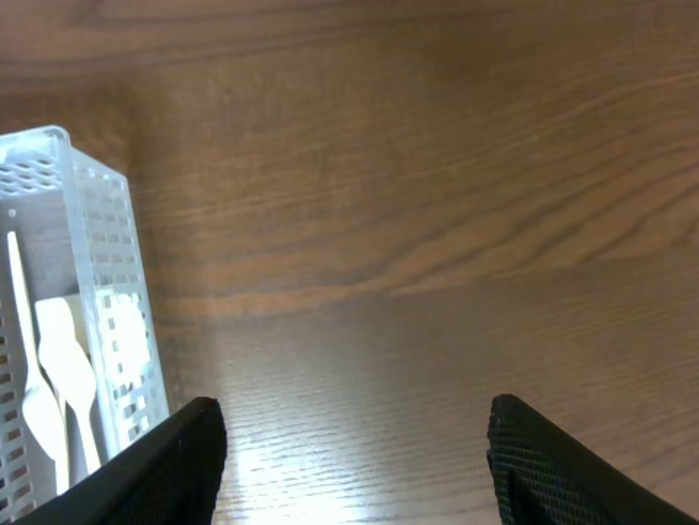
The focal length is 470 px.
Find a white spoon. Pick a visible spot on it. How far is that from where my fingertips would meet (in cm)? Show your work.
Where the fingertips would meet: pixel (347, 434), depth ≈ 9.5 cm
White spoon: pixel (63, 356), depth ≈ 33.5 cm
Ahead = object depth − fingertip depth = 33.5 − 9.5 = 24.0 cm
Right of the fingertips ≈ -20.3 cm
Down from the fingertips ≈ 3.4 cm
Straight-line distance = √(ahead² + right² + down²) = √(24.0² + (-20.3)² + 3.4²) = 31.6 cm
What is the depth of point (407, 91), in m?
0.347
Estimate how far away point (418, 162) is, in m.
0.347
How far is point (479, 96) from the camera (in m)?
0.346
